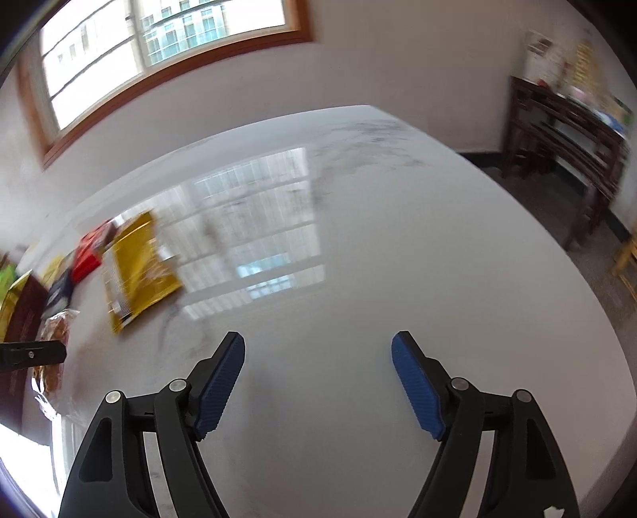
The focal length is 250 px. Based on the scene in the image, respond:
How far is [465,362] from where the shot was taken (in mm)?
109

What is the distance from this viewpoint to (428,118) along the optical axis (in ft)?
3.637

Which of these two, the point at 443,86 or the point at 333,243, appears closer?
the point at 333,243

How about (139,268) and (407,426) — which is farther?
(139,268)

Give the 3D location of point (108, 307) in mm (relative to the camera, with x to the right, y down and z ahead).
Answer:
(-176, 30, 149)

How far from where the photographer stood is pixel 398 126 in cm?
35.0

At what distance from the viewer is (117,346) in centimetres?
13.8

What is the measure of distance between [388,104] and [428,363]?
4.367ft

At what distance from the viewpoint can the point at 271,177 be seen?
0.262 meters

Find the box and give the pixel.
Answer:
(20,311)

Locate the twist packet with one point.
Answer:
(54,331)

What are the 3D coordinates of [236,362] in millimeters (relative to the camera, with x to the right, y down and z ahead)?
(-36, 41, 101)

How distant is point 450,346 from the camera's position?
11.7 cm

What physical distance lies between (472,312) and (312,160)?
0.242 m

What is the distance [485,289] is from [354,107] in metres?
0.499

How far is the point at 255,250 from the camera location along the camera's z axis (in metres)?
0.185

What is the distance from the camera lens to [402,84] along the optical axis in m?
0.935

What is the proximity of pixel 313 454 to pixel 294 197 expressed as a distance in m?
0.208

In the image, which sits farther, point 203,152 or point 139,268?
point 203,152
